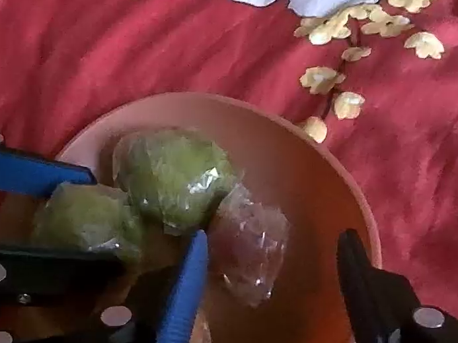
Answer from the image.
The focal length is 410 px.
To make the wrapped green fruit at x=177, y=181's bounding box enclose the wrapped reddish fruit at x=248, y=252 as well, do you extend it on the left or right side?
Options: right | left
right
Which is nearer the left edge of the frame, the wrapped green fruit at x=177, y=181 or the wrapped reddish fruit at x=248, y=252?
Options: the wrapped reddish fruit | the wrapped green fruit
the wrapped green fruit
